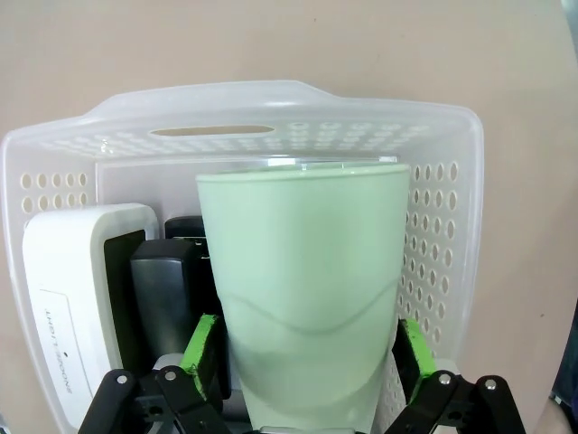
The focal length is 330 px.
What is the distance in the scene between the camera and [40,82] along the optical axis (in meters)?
0.18

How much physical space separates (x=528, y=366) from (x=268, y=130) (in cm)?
26.7

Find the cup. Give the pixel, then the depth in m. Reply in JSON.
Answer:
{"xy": [307, 272], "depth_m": 0.090}

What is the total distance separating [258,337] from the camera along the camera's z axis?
0.336ft

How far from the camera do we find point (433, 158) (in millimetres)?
136

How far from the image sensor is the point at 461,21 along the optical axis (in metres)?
0.17

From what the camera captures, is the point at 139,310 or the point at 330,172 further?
the point at 139,310

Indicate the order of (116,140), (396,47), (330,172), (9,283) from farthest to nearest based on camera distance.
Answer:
(9,283) > (396,47) > (116,140) > (330,172)

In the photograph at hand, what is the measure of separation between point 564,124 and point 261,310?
25.0 centimetres

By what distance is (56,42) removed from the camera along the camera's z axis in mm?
176

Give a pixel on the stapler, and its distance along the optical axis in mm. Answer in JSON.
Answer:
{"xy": [167, 289], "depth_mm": 136}

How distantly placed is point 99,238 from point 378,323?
11.8cm

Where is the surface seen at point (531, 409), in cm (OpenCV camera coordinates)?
(22.3, 17.1, 20.6)

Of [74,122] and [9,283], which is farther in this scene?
[9,283]

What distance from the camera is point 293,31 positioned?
0.571 feet

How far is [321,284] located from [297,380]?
4.1cm

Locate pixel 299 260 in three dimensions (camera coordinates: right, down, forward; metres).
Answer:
(0.003, 0.010, 0.089)

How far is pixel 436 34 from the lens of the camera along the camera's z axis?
171mm

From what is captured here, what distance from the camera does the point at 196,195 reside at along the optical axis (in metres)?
0.19
